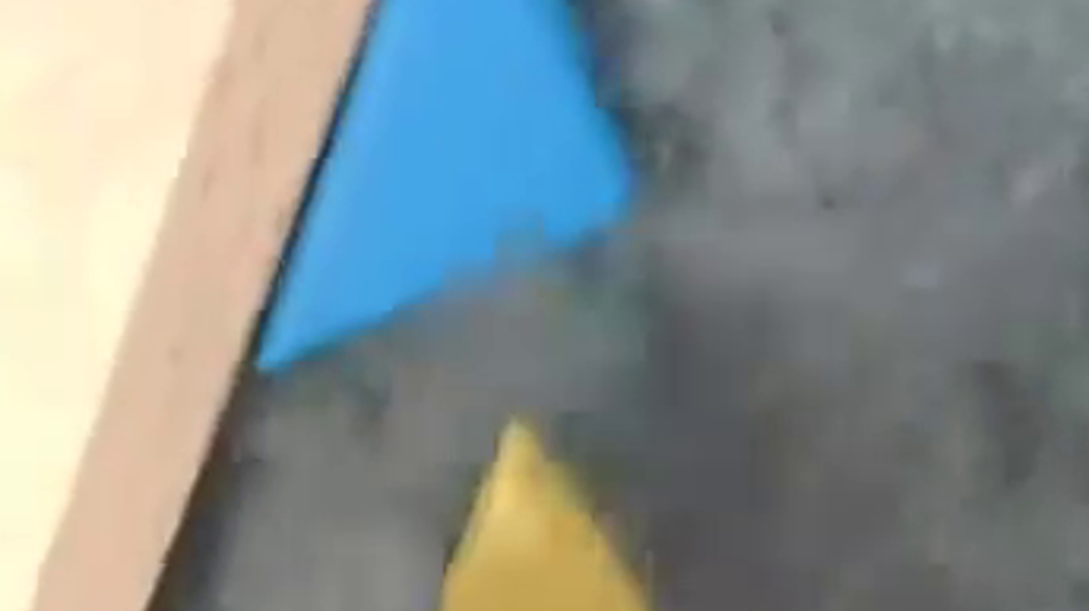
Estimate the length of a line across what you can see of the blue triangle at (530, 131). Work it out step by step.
Physical size ≈ 2.3 cm
Edges: (354, 71), (629, 165)
Apparent size = √((629 − 354)² + (165 − 71)²) = 291 px
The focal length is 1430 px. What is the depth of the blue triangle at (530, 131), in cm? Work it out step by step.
Depth = focal length × physical size / apparent size = 1430 × 2.3 / 291 = 11.3 cm
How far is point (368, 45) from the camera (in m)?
0.110
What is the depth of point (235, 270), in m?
0.116
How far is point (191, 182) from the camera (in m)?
0.113
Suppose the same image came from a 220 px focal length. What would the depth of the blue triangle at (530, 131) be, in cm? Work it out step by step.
Depth = focal length × physical size / apparent size = 220 × 2.3 / 291 = 1.7 cm
